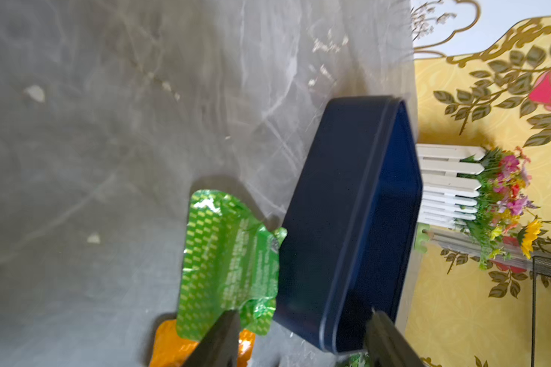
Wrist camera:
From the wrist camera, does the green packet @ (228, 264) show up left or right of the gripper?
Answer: left
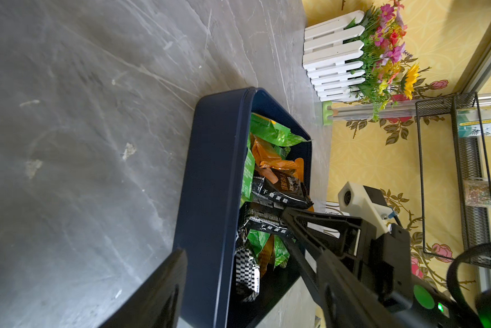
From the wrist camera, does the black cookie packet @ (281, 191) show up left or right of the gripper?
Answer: right
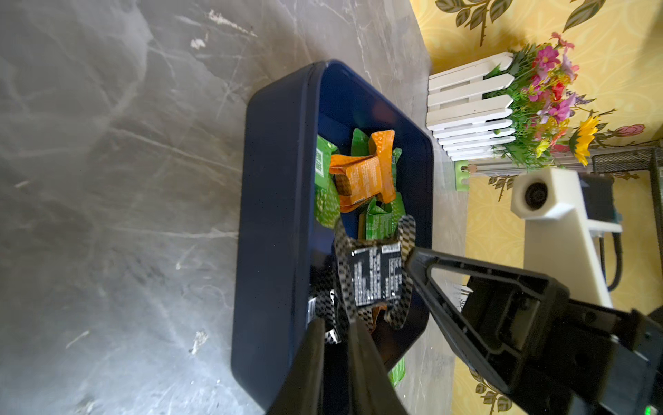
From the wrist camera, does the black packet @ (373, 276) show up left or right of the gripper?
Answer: right
